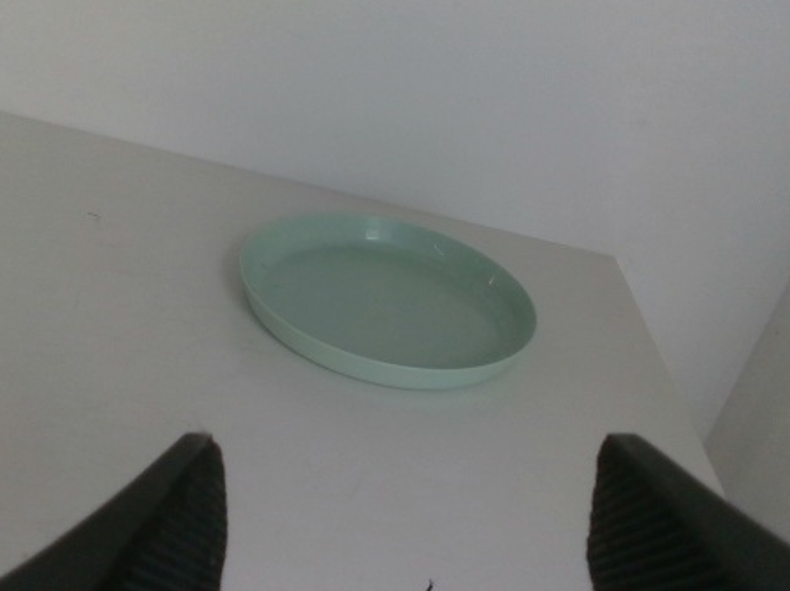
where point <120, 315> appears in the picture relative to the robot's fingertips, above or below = above
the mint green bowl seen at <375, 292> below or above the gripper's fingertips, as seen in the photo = above
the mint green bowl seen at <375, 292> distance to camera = 0.514m
